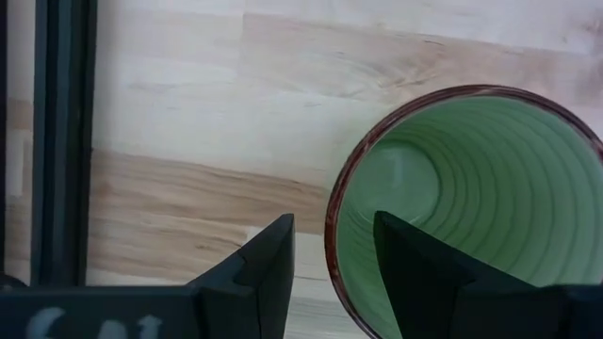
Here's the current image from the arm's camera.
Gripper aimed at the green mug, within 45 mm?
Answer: No
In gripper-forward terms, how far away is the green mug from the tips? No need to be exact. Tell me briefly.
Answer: The along-axis distance from the fingertips to the green mug works out to 43 mm.
